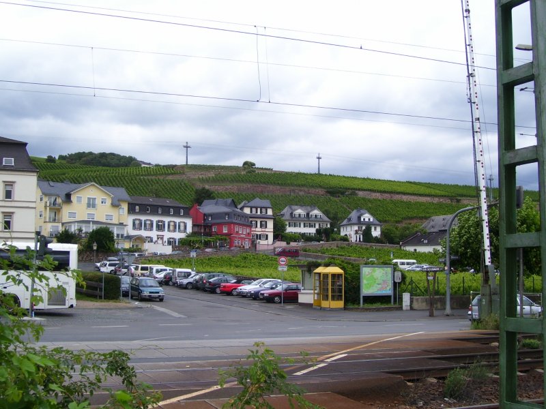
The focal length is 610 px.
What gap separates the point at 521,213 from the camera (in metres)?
38.2

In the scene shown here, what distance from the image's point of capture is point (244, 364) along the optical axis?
13.9 m

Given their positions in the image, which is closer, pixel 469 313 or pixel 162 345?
pixel 162 345

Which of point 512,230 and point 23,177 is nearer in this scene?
point 512,230

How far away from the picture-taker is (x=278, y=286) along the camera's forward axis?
43406 mm

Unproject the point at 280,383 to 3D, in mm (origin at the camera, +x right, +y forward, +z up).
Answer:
(63, 5324, -1565)

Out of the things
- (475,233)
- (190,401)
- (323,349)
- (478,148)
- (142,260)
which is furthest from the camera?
(142,260)

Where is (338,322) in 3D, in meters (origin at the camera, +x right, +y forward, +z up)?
(3.42, 31.67, -6.12)

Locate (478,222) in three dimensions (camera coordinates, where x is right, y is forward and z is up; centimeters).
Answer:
(1352, 4019, -119)

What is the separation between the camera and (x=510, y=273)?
5387 mm

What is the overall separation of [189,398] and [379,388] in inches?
142

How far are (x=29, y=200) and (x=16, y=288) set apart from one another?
34027mm

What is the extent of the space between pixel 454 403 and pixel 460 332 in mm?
11181

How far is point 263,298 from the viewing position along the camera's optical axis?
43156mm

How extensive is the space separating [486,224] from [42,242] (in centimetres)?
1722

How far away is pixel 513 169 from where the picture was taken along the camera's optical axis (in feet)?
17.7

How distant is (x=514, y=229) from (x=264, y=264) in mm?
68673

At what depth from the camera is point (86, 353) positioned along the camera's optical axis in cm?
554

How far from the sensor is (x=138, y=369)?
1328 cm

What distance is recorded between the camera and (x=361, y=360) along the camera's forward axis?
1495cm

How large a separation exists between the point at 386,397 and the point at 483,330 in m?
12.5

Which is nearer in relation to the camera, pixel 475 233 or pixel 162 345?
pixel 162 345

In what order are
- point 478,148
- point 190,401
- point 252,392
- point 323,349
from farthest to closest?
point 478,148 > point 323,349 > point 190,401 > point 252,392
